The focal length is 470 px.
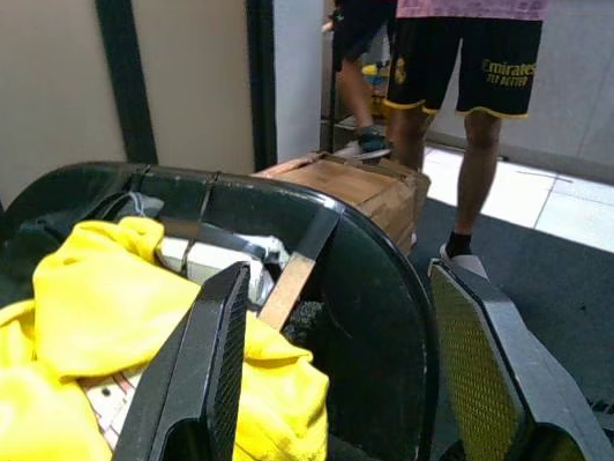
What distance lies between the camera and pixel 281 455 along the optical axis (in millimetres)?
203

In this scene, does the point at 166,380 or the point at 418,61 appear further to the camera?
the point at 418,61

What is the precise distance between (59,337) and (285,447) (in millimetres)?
120

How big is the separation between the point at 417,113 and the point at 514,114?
0.719 ft

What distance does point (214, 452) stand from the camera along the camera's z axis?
0.072m

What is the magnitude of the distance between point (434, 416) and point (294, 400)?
16.9 cm

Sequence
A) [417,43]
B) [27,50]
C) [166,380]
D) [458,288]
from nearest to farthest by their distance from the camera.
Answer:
1. [166,380]
2. [458,288]
3. [27,50]
4. [417,43]

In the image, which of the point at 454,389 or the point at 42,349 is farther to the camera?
the point at 42,349

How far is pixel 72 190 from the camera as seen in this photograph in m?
0.394

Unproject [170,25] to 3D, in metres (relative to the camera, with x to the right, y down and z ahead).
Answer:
(-0.250, -0.372, 0.837)

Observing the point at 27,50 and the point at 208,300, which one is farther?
the point at 27,50

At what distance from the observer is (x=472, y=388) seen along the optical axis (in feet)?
0.286

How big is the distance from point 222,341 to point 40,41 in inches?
31.02

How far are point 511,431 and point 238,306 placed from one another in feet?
0.171

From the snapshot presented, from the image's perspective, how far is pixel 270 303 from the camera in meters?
0.294

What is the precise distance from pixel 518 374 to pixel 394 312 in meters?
0.263

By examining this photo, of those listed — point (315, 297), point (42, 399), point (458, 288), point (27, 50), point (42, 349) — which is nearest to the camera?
point (458, 288)

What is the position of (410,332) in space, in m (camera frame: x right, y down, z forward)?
(0.071, 0.070, 0.332)

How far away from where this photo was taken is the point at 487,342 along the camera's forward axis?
3.20 inches

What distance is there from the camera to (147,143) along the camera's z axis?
873mm

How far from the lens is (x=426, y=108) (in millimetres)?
1141

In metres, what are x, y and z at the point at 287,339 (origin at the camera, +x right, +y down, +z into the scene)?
(-0.012, 0.065, 0.284)

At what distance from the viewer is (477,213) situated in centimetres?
130.6
